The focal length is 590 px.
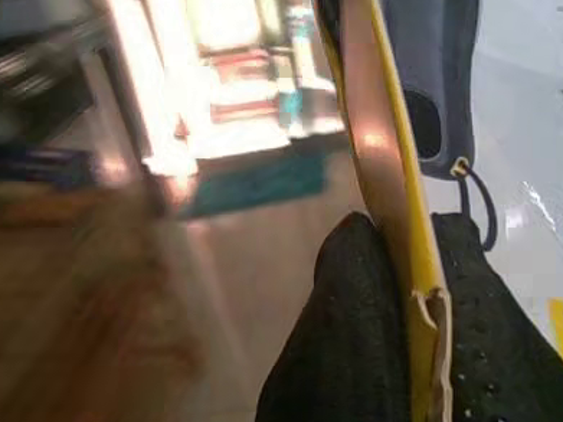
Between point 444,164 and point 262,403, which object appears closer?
point 262,403

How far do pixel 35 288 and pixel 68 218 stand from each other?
150 mm

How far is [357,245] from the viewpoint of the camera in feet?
0.273

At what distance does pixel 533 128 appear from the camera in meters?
0.123

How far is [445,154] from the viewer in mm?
117

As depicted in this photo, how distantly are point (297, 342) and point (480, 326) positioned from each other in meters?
0.021

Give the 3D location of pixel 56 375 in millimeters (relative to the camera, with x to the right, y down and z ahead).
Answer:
(-327, 241, 904)

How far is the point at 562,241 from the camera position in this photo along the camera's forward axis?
4.68 inches

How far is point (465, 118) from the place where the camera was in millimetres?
120

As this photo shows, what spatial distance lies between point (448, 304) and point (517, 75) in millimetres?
80

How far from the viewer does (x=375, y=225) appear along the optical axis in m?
0.100

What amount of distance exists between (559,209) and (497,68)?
34mm

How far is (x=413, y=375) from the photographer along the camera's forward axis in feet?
0.217

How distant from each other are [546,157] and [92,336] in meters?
0.963

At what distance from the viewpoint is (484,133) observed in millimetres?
121

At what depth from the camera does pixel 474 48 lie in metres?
0.123

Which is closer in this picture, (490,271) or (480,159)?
(490,271)

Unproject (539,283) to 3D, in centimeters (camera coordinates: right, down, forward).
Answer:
(5.3, 1.5, 11.7)

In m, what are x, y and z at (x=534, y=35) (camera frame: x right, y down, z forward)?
(0.057, -0.040, 0.126)
